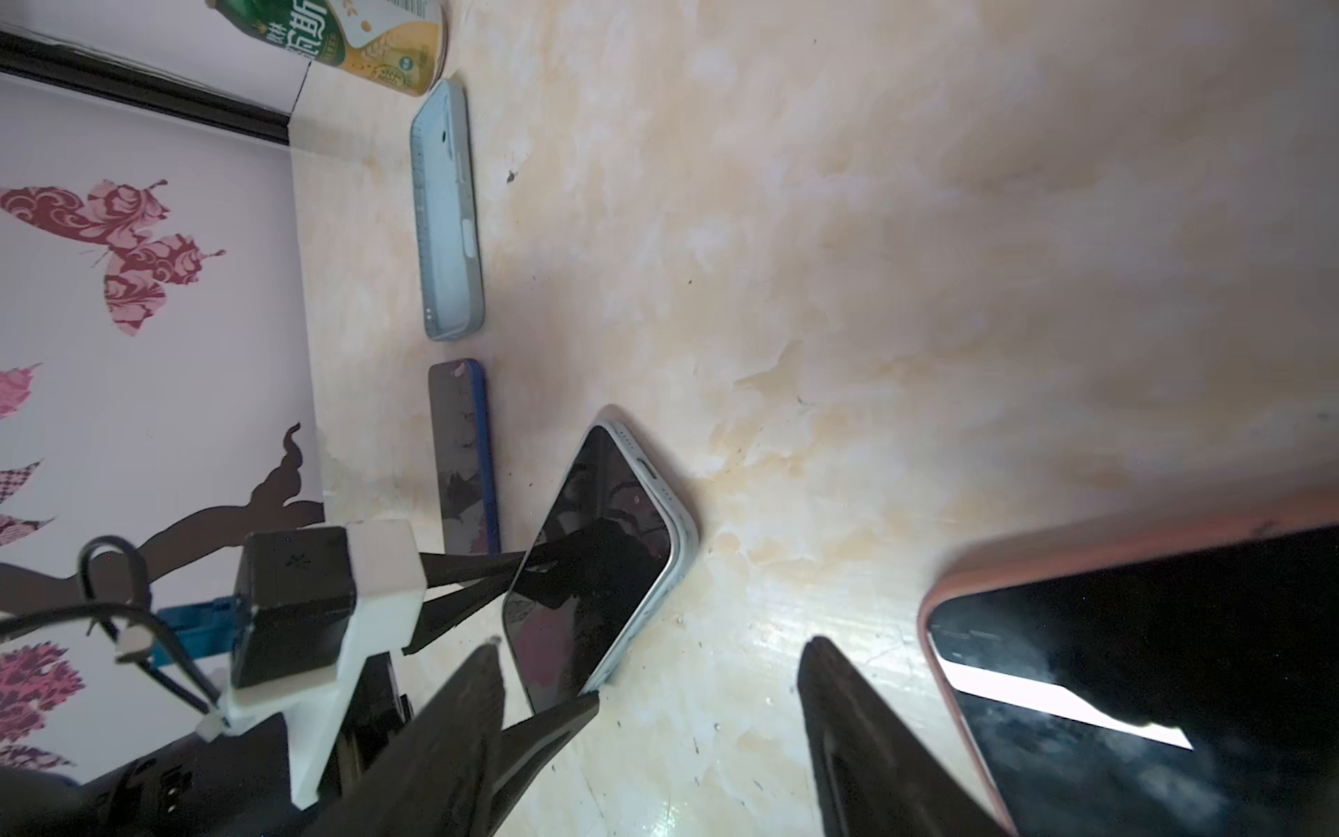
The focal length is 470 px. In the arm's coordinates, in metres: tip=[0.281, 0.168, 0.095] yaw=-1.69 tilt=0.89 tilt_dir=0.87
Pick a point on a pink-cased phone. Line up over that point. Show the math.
Pink-cased phone: at (1159, 688)
Going straight down, the gripper lands at: (825, 558)
Error right in the picture ≈ 0.073 m
Error up in the picture ≈ -0.005 m
Picture right, in the arm's axes = (cos(yaw), sin(yaw)) = (cos(-1.69), sin(-1.69)) = (-0.119, -0.993)
Picture up, in the arm's axes = (-sin(yaw), cos(yaw)) = (0.993, -0.119)
Move = error right * picture right + error up * picture up = 0.073 * (-0.119, -0.993) + (-0.005) * (0.993, -0.119) = (-0.014, -0.072) m
Goal = tip + move = (0.281, 0.168) + (-0.014, -0.072) = (0.267, 0.096) m
Length of the move = sqrt((-0.014)^2 + (-0.072)^2) = 0.073 m
Lined up already (within 0.02 m)? 0.073 >= 0.02, so no
